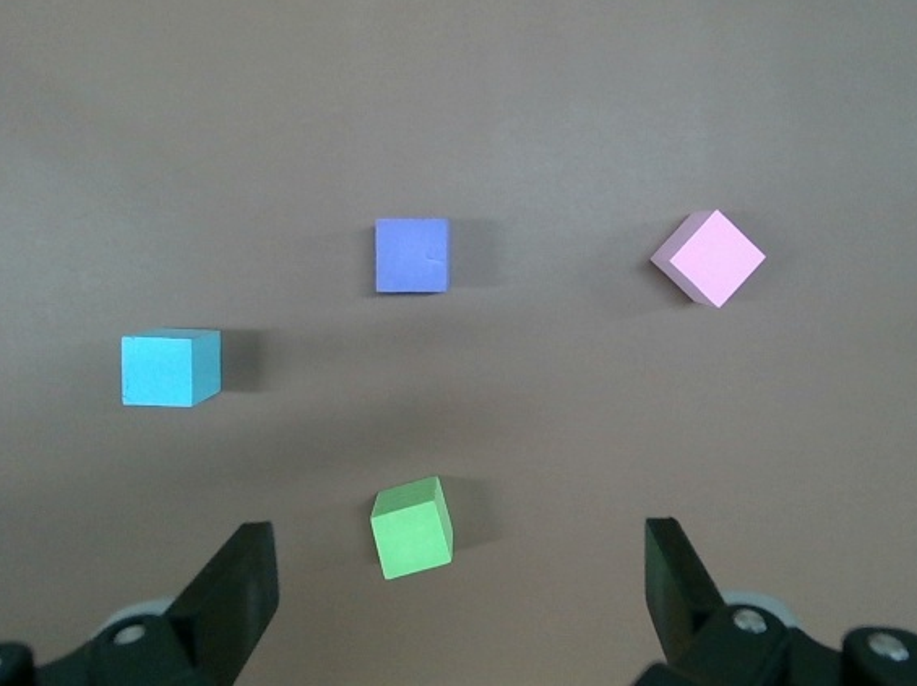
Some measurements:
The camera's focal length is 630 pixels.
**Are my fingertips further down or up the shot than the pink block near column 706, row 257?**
Down.

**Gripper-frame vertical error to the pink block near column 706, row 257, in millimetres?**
52 millimetres up.

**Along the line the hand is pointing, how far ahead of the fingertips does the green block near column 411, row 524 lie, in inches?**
13.8 inches.

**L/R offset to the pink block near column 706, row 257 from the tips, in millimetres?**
187 millimetres to the right.

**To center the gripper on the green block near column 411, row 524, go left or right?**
Left.

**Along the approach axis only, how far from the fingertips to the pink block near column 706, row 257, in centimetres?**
37.6 centimetres.

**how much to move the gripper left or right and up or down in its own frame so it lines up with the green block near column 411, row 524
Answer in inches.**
2.5 inches to the left, 6.8 inches down.

